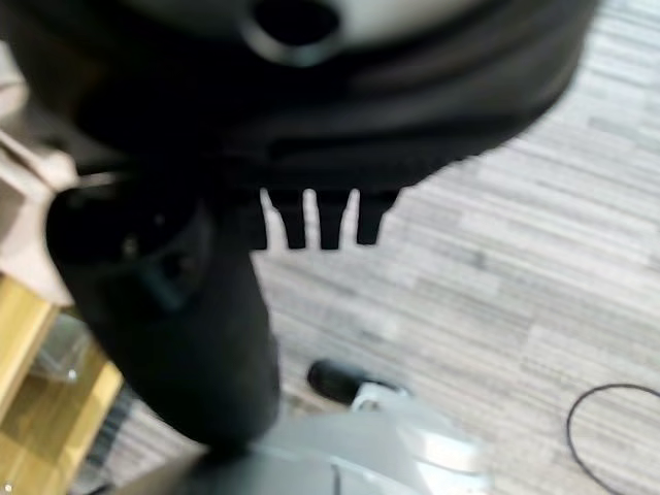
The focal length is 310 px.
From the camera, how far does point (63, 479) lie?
0.44 m

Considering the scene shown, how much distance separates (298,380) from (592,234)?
567mm

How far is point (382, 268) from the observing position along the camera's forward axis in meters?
0.56

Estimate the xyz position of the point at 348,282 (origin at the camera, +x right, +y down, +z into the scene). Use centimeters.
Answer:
(3.2, 4.4, 56.0)

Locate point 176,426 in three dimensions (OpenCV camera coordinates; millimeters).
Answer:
(-37, 41, 75)

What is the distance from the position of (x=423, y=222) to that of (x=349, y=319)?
0.22 m

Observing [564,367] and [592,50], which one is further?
[592,50]

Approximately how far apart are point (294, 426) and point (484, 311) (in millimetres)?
479

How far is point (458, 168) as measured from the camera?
0.59 metres

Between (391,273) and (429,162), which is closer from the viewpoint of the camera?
(429,162)

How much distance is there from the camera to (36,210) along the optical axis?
1.028ft

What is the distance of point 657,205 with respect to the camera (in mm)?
540

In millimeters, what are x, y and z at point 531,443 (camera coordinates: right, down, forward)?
(308, 285, 474)

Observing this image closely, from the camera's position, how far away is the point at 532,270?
1.752ft

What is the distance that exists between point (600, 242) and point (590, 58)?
15.61 inches

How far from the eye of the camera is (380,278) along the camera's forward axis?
0.56 m

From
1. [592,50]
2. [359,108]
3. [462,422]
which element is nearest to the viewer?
[359,108]

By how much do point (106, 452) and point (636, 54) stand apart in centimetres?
127.2

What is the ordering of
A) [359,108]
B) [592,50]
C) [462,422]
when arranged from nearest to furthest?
[359,108] → [462,422] → [592,50]

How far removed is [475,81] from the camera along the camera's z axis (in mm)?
49

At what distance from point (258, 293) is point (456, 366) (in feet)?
1.69

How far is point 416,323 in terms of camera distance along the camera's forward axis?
0.53m

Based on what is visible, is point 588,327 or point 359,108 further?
point 588,327
